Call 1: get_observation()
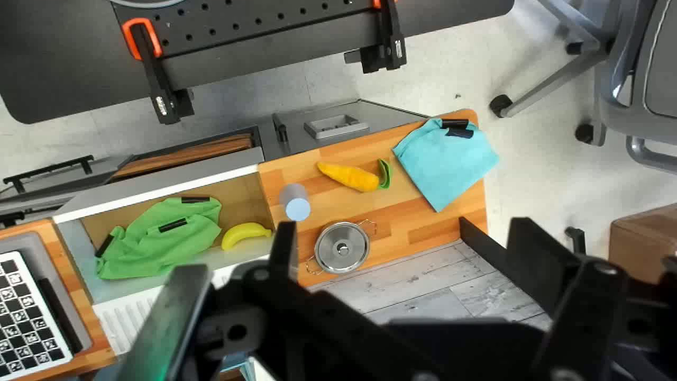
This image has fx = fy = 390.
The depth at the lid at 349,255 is 710 millimeters.
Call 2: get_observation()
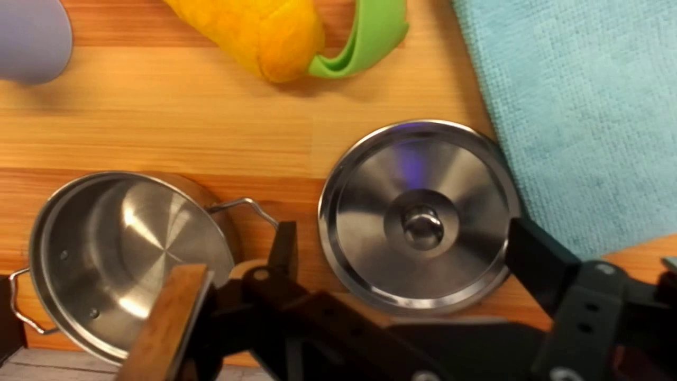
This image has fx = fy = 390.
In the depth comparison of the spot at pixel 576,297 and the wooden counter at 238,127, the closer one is the spot at pixel 576,297.
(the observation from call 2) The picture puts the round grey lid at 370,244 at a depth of 195 millimeters.
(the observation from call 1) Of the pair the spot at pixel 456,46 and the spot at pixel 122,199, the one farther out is the spot at pixel 456,46.
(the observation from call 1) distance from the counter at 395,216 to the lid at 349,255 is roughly 111 millimeters
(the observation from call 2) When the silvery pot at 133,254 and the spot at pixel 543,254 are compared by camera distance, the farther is the silvery pot at 133,254.
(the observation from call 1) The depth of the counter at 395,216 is 713 millimeters.
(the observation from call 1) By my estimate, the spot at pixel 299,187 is 648 millimeters from the camera.
